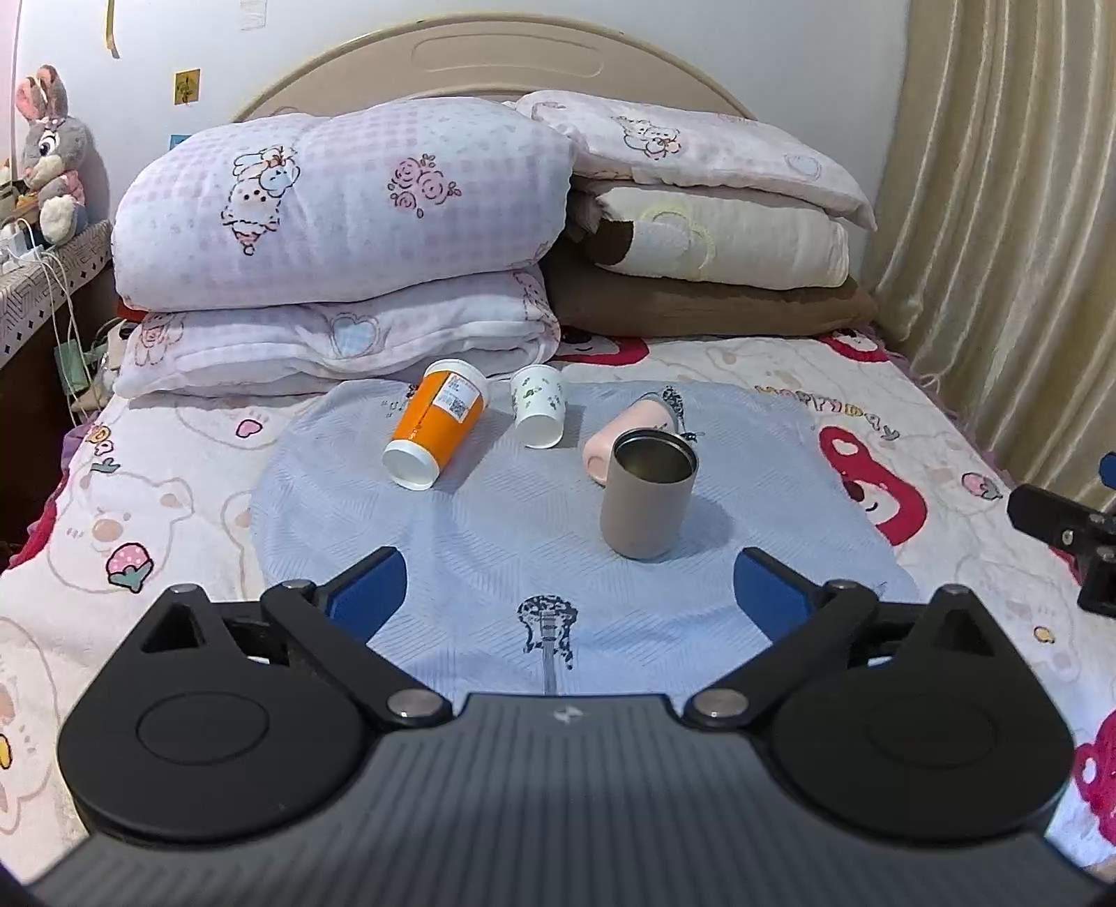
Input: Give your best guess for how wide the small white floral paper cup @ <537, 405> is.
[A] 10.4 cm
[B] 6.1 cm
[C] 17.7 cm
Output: B
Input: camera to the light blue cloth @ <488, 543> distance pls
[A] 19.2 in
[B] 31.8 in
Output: A
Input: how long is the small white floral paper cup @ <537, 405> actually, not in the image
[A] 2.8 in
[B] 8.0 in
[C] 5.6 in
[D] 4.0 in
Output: D
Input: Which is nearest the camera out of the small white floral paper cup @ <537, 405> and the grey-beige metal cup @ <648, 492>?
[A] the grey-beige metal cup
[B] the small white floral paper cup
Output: A
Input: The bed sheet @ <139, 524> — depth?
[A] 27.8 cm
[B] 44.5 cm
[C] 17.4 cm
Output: B
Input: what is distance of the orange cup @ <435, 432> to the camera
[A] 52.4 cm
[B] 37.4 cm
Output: A
